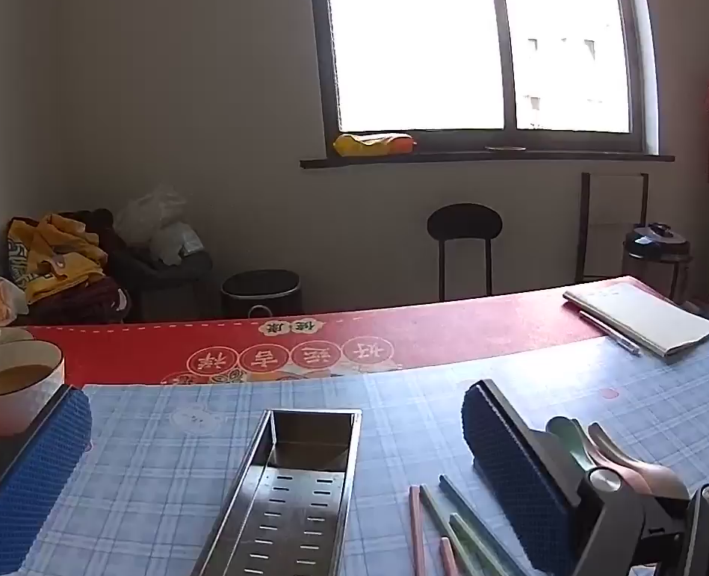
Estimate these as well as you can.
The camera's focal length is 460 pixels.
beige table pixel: Beige table not visible
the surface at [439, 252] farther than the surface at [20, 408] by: 1090 millimeters
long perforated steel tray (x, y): [270, 542]
